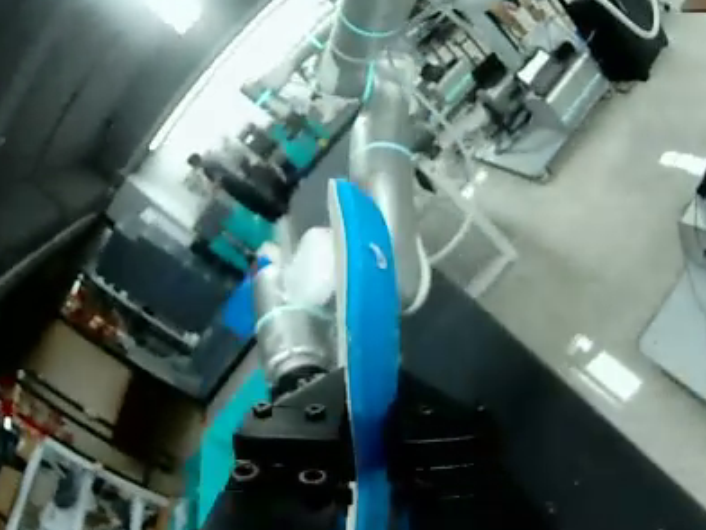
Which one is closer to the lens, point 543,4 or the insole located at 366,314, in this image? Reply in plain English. The closer one is the insole located at 366,314.
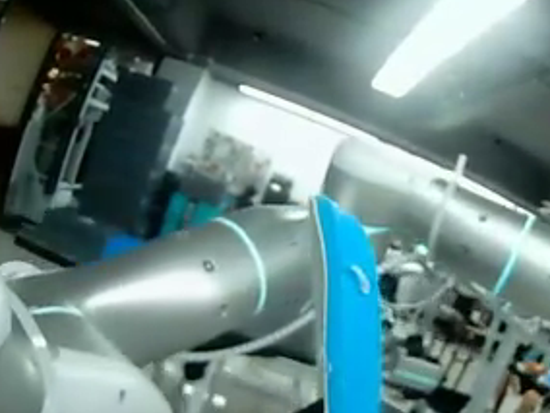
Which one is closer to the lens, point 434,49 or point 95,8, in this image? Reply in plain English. The closer one is point 434,49.
